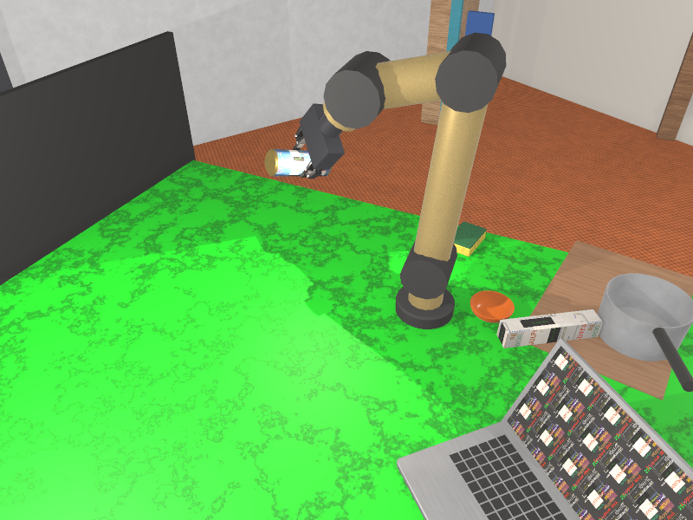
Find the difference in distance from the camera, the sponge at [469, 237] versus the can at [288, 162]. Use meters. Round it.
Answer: 0.3 m
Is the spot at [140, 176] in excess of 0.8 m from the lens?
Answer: yep
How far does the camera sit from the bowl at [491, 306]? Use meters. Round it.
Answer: 1.3 m
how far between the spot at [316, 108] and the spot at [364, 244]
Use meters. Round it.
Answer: 0.5 m
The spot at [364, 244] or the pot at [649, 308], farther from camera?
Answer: the spot at [364, 244]
